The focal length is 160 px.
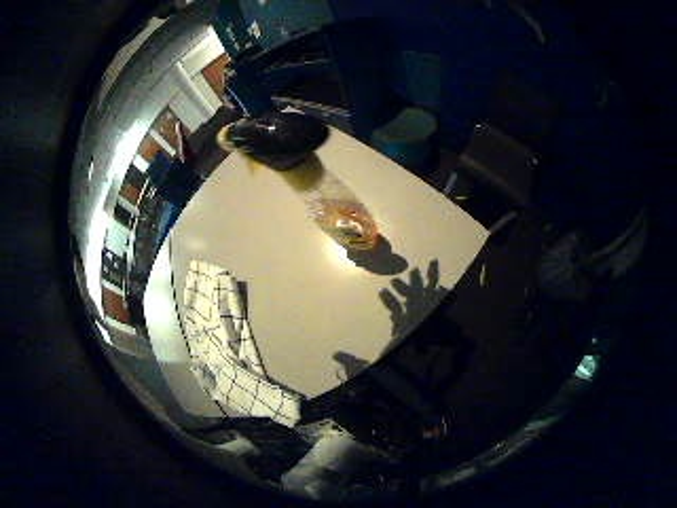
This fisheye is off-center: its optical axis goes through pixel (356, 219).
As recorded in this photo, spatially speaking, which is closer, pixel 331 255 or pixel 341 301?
pixel 341 301

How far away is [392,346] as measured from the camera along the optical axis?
20.0 centimetres

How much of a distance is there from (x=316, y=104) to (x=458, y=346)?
7.086ft

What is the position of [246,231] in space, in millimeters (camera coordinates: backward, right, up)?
(-347, -288, -48)

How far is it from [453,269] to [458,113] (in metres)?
1.18

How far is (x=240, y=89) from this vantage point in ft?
4.55

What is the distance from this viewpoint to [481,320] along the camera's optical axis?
0.86 m

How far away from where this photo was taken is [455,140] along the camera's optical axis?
111.5cm

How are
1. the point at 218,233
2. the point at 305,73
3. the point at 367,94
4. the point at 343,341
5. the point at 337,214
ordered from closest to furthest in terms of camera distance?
the point at 337,214 → the point at 343,341 → the point at 218,233 → the point at 367,94 → the point at 305,73

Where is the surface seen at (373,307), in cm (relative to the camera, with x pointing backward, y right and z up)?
(-23.2, 1.9, -15.2)

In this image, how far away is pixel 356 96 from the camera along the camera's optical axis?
2.929 ft

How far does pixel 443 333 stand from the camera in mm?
881

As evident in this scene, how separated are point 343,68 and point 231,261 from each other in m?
1.02

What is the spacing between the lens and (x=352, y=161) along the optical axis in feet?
1.21

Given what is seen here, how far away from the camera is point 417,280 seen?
0.24 metres

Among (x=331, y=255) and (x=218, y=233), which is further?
(x=218, y=233)

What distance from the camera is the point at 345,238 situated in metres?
0.22

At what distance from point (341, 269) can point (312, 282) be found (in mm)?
60

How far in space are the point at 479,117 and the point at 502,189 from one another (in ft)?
1.97

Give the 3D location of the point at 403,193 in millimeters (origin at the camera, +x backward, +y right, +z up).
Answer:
(-308, 81, 37)

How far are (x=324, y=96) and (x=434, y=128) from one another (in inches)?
38.15

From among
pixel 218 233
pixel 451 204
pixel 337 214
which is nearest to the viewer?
pixel 337 214

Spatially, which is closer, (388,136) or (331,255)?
(331,255)
